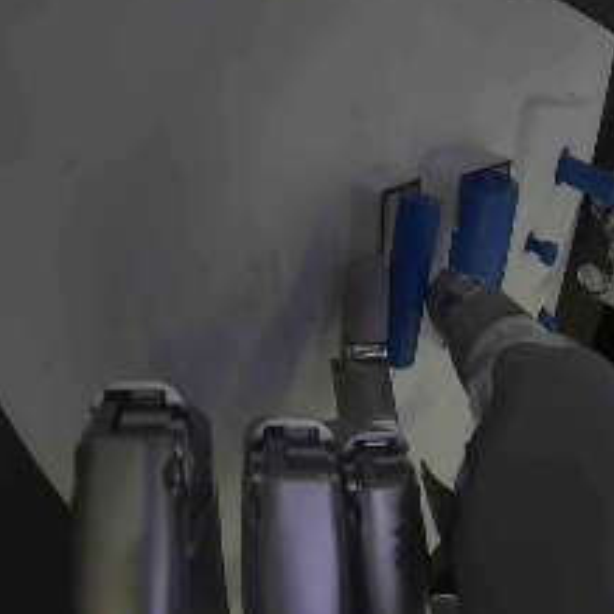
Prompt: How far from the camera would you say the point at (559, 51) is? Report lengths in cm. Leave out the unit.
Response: 17.2

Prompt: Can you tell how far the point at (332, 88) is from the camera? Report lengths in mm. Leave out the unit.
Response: 109

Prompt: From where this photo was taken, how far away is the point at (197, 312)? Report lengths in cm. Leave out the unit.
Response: 10.8

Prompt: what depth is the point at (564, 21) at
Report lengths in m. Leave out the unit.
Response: 0.166

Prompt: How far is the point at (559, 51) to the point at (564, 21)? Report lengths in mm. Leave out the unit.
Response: 17

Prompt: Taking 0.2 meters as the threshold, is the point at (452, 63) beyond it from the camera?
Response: no

